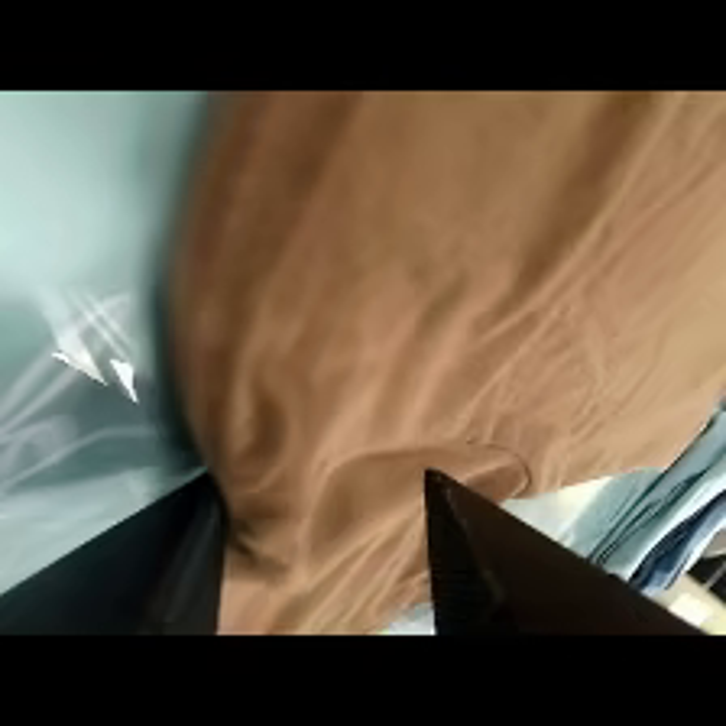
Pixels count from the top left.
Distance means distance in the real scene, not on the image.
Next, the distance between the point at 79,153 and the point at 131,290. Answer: 2.6 centimeters
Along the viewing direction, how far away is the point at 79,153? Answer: 10.4 centimeters
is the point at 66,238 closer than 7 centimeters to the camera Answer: no
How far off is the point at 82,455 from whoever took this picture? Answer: 14.2 centimeters
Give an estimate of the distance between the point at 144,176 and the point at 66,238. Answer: 1.4 centimeters
